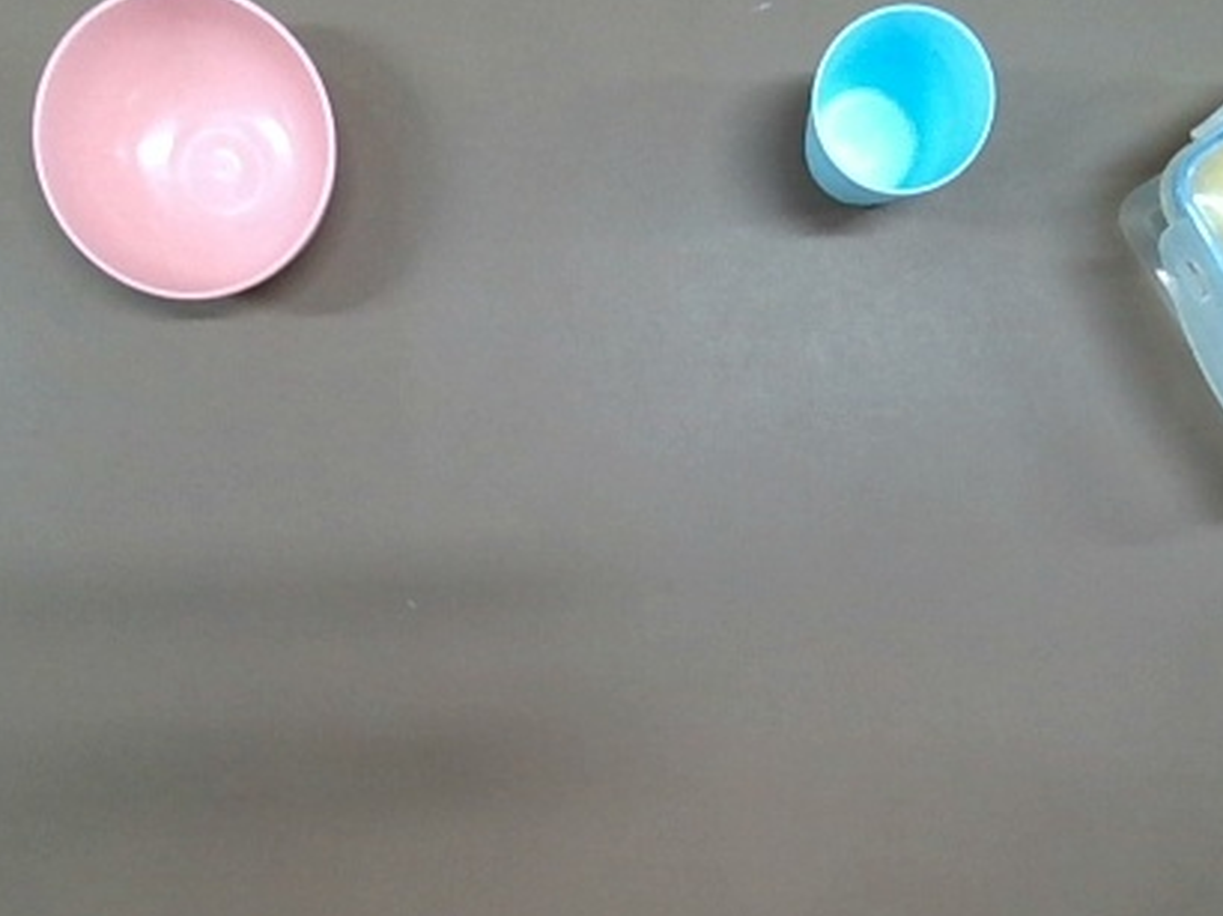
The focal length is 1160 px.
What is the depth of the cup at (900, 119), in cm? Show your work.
Actual span ≈ 8.8 cm
Edges: (900, 4), (900, 195)
Span in pixels = 195 − 4 = 191 px
Depth = focal length × actual span / span in pixels = 1160 × 8.8 / 191 = 53.4 cm
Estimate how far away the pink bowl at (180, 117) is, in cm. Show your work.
Actual span ≈ 13.6 cm
Edges: (79, 246), (292, 33)
Span in pixels = √((292 − 79)² + (246 − 33)²) = 301 px
Depth = focal length × actual span / span in pixels = 1160 × 13.6 / 301 = 52.4 cm
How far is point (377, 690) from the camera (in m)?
0.595
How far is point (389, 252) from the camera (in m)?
0.561
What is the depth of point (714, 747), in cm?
59.9
